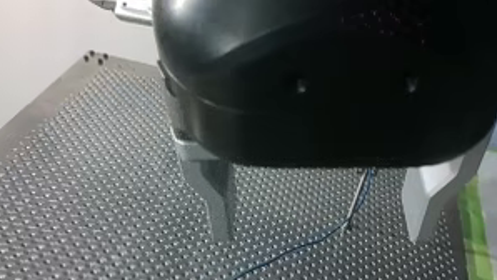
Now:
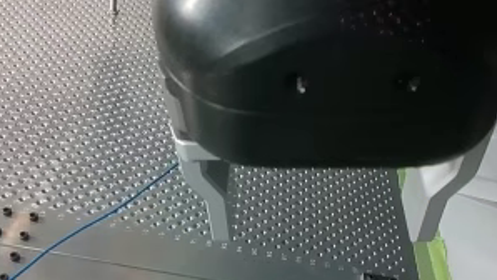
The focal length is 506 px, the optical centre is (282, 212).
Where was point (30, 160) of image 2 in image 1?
[92, 255]
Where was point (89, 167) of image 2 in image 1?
[148, 262]
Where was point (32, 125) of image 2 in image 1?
[97, 220]
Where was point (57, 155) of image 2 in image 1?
[118, 250]
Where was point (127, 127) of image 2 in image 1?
[187, 221]
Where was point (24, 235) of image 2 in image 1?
out of view
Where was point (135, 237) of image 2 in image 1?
out of view
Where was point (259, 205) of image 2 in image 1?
out of view
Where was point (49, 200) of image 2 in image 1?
out of view
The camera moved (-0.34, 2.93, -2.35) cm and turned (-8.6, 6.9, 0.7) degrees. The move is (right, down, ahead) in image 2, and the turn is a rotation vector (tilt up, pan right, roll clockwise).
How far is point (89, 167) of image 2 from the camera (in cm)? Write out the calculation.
In image 1: (148, 262)
Lens distortion: small
Corrected for the turn = (148, 262) rotated by (8.6, -6.9, -0.7) degrees = (81, 188)
Shift in y = 188 - 167 = 21 px
Pixels from centre = 188 - 212 = -24 px
Depth = (focal length * move down - pixels from centre * move ahead) / shift = (506 * 2.93 - (-24) * (-2.35)) / 21 = (1482.58 - 56.4) / 21 = 1426.18 / 21 = 67.9 cm
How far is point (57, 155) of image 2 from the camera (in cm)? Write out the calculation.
In image 1: (118, 250)
Lens distortion: small
Corrected for the turn = (118, 250) rotated by (8.6, -6.9, -0.7) degrees = (48, 176)
Shift in y = 176 - 155 = 21 px
Pixels from centre = 176 - 212 = -36 px
Depth = (focal length * move down - pixels from centre * move ahead) / shift = (506 * 2.93 - (-36) * (-2.35)) / 21 = (1482.58 - 84.6) / 21 = 1397.98 / 21 = 66.6 cm
